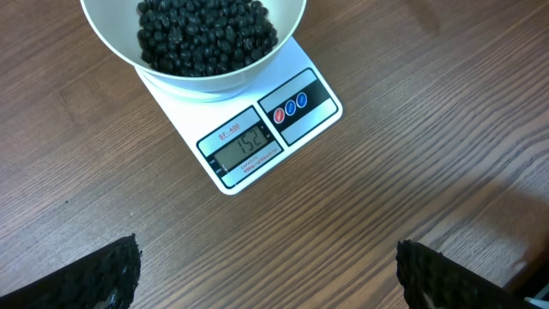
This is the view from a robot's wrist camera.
Operator: How far must the end effector travel sideways and vertically to aim directly at the bowl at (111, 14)?
Robot: left 129mm / up 77mm
Operator: The bowl — depth?
Robot: approximately 218mm
Operator: Is the scale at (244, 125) on the gripper's right or left side?
Robot: left
Operator: Tell me whether the jaws would still fall short of the scale once pushed 80mm along their axis. (Y/N)
Robot: Y
